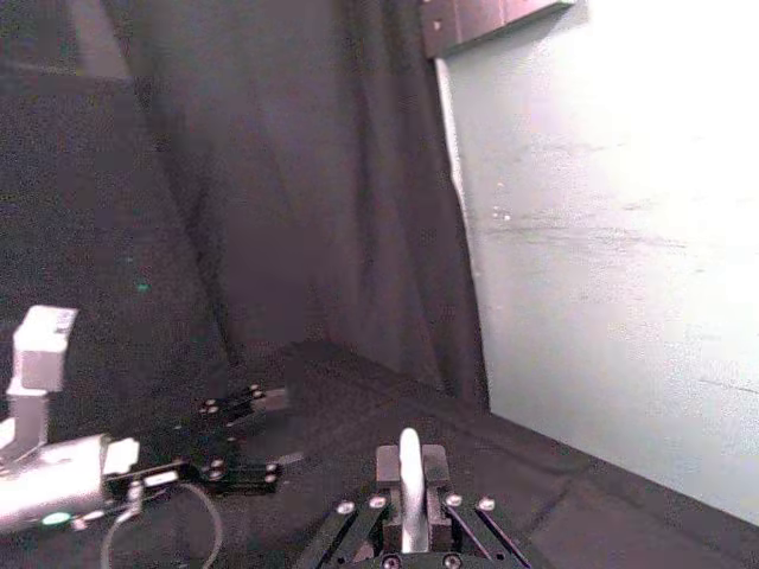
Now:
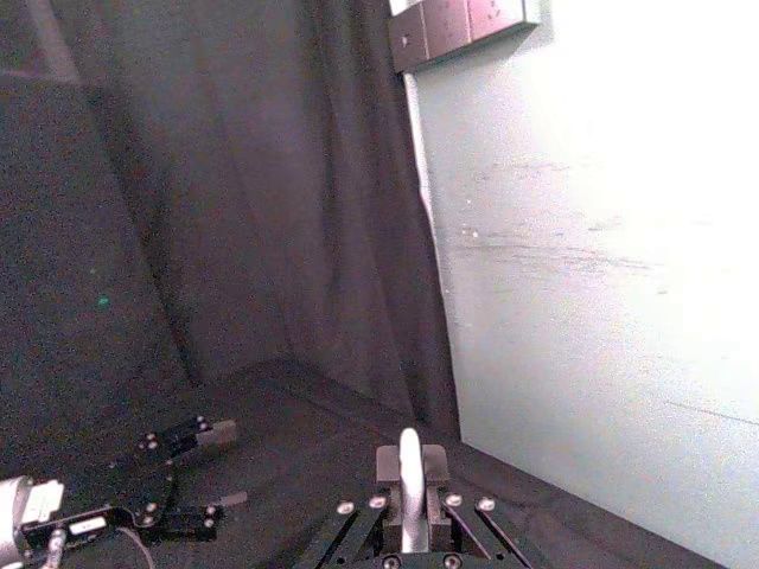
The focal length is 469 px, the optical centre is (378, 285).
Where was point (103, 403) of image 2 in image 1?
[153, 382]
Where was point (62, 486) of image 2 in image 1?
[137, 443]
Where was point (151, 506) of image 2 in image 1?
[216, 462]
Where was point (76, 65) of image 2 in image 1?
[124, 61]
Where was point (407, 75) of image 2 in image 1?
[438, 60]
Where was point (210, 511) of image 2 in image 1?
[271, 468]
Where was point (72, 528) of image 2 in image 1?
[147, 480]
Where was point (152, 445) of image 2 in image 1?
[212, 409]
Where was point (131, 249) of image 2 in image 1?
[176, 236]
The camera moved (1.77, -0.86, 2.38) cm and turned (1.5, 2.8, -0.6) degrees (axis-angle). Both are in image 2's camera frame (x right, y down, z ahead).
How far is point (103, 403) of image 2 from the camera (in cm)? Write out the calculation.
Match in image 1: (153, 382)
Lens distortion: small
Corrected for the turn = (153, 382) rotated by (-1.5, -2.8, 0.6) degrees = (122, 395)
Disparity in x = 122 - 103 = 19 px
Pixels from centre = 122 - 378 = -256 px
Depth = (focal length * move right - pixels from centre * move ahead) / disparity = (469 * 1.77 - (-256) * 2.38) / 19 = (830.13 - (-609.28)) / 19 = 1439.41 / 19 = 75.8 cm
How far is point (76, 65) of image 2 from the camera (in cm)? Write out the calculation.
Match in image 1: (124, 61)
Lens distortion: small
Corrected for the turn = (124, 61) rotated by (-1.5, -2.8, 0.6) degrees = (99, 67)
Disparity in x = 99 - 76 = 23 px
Pixels from centre = 99 - 378 = -279 px
Depth = (focal length * move right - pixels from centre * move ahead) / disparity = (469 * 1.77 - (-279) * 2.38) / 23 = (830.13 - (-664.02)) / 23 = 1494.15 / 23 = 65.0 cm
